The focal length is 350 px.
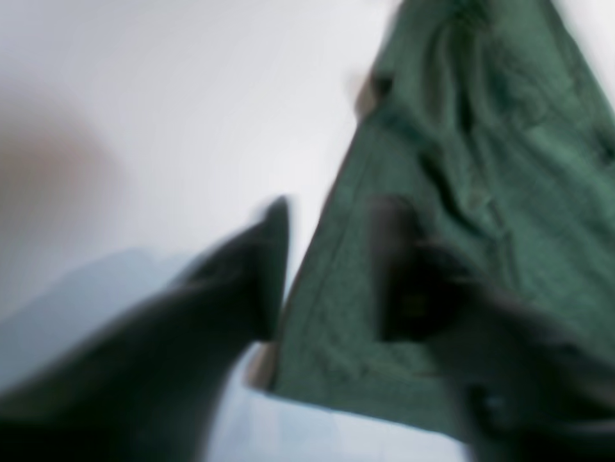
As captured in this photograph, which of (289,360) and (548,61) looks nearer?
(289,360)

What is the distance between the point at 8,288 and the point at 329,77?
0.680 feet

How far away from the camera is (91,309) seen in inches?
6.93

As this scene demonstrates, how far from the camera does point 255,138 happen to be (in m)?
0.211

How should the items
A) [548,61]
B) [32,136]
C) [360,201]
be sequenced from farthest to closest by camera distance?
1. [548,61]
2. [360,201]
3. [32,136]

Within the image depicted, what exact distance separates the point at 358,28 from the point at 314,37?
38 millimetres

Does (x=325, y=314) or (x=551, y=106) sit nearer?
(x=325, y=314)

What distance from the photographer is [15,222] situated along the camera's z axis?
168 mm

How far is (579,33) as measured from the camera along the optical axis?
1.283 feet

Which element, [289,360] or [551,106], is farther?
[551,106]

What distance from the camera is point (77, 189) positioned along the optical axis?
17.7cm

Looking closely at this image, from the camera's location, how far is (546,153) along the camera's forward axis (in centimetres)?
32.4

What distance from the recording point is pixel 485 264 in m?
0.293

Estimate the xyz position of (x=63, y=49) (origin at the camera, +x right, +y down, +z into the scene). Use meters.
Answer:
(-0.117, -0.088, 0.178)

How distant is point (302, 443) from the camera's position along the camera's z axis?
0.212 m

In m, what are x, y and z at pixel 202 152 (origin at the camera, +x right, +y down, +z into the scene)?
(-0.057, -0.043, 0.198)

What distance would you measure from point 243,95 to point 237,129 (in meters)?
0.022

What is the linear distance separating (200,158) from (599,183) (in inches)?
17.41

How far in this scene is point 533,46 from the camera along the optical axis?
0.321 m

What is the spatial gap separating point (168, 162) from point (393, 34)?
0.615ft

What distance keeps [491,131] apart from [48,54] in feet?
1.002

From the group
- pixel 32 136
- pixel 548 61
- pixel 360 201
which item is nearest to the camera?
pixel 32 136

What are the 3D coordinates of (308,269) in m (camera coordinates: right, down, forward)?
(0.001, 0.024, 0.220)
